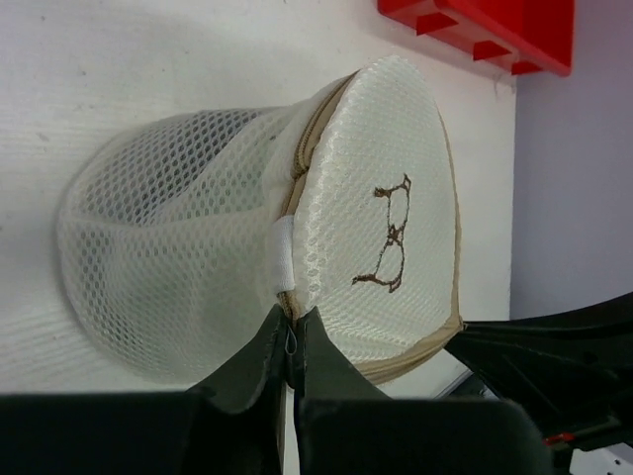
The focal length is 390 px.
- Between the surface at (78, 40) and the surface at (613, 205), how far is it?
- Approximately 0.754 m.
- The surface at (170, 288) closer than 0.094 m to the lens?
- No.
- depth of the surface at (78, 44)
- Approximately 0.201 m.
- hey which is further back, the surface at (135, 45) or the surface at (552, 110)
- The surface at (552, 110).
